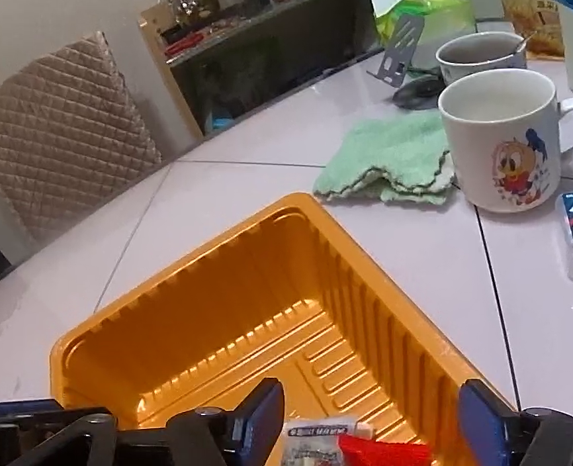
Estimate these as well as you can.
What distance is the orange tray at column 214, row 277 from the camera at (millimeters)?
around 334 millimeters
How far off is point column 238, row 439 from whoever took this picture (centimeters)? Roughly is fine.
around 9 centimeters
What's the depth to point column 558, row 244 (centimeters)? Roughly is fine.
around 30 centimeters
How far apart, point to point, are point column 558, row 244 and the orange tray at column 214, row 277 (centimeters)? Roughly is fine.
around 23 centimeters
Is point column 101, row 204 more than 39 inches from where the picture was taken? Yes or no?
no
